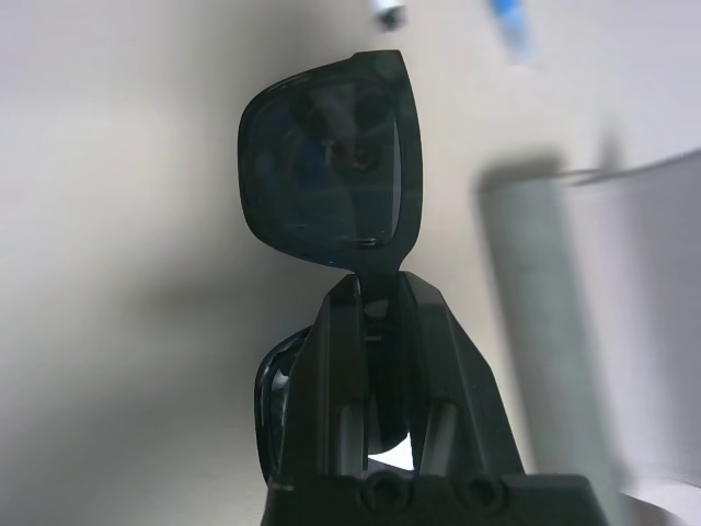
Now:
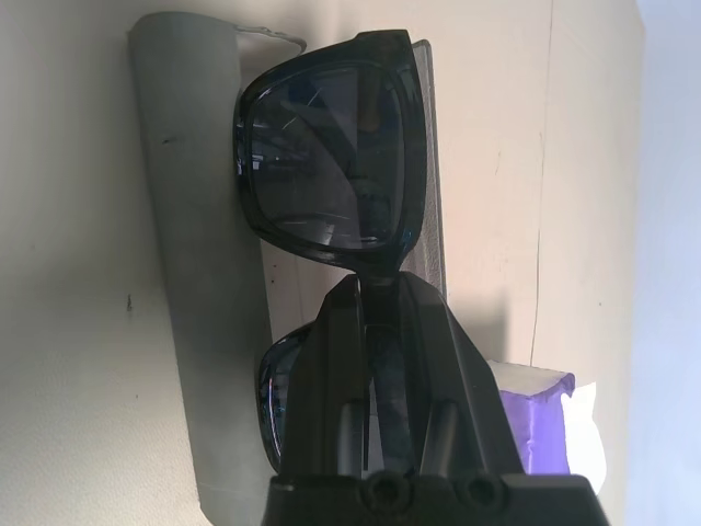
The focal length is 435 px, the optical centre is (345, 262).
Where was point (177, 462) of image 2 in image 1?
hidden
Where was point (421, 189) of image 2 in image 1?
moved
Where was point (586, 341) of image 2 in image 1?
out of view
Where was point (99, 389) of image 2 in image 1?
hidden
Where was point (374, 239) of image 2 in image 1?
moved
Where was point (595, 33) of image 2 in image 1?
out of view
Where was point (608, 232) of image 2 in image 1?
out of view
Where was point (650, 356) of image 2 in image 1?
out of view
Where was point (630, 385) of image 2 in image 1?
out of view
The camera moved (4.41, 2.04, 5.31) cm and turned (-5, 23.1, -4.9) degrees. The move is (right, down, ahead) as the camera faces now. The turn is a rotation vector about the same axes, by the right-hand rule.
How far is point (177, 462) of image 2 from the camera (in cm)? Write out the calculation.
Match in image 1: hidden, so can't triangulate
Depth: about 14.4 cm
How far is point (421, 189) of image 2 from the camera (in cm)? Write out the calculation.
Match in image 1: it moved, so can't triangulate
Depth: about 12.2 cm
